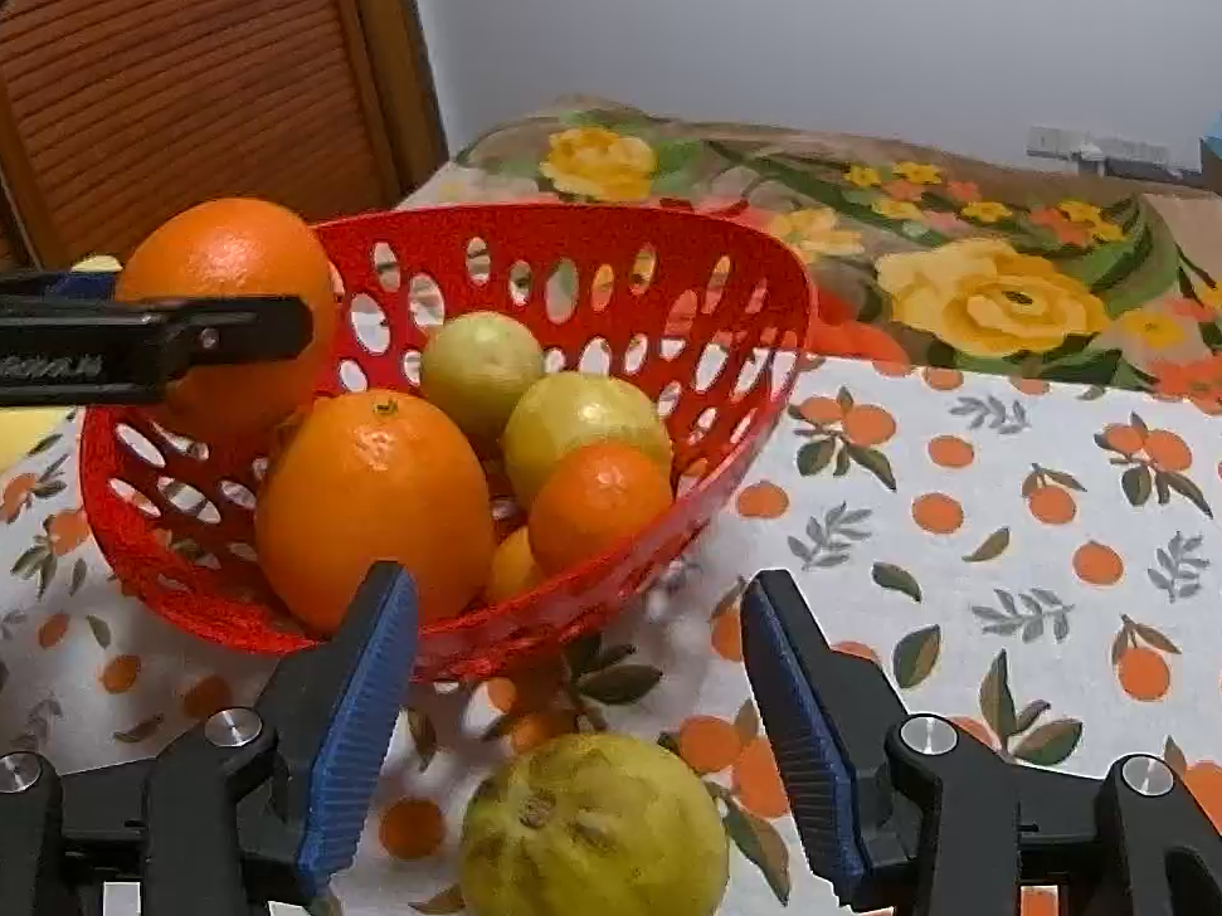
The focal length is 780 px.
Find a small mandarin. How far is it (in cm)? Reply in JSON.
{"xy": [599, 502], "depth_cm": 20.9}
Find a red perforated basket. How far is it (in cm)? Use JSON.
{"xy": [599, 264], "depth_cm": 32.3}
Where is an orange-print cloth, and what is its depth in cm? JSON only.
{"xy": [1103, 554], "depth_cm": 23.1}
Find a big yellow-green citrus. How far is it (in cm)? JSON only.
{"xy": [592, 857], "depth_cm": 13.1}
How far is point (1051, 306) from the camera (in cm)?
83.6
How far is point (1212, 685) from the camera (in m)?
0.175
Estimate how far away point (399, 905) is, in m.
0.178
